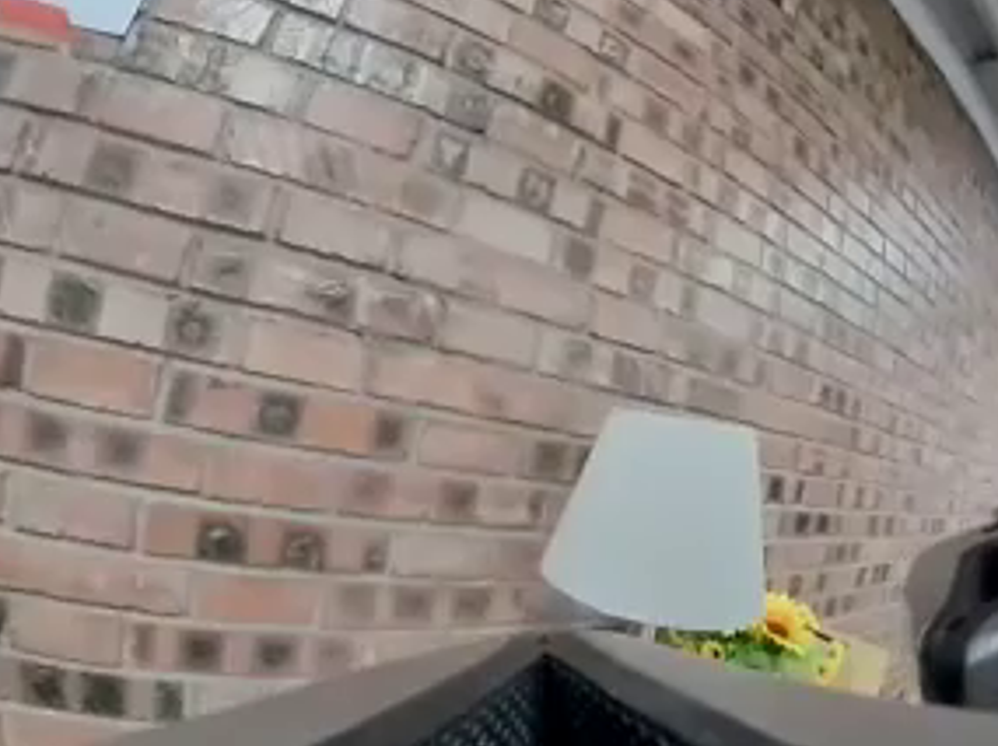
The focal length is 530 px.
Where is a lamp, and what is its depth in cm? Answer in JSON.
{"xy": [656, 520], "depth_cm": 41.1}
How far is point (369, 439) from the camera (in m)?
0.51
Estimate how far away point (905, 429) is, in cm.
108.8
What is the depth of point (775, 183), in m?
0.81
